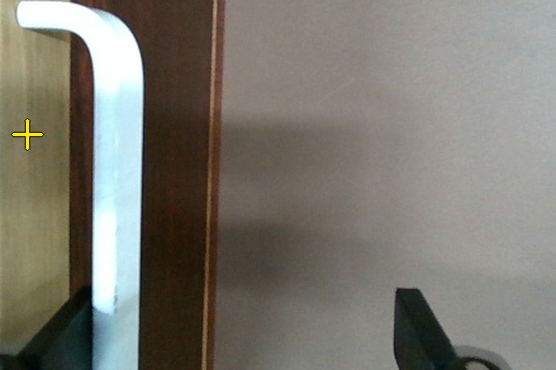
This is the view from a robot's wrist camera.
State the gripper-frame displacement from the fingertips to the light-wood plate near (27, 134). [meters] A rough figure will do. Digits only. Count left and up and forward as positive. [0.06, 0.06, -0.02]
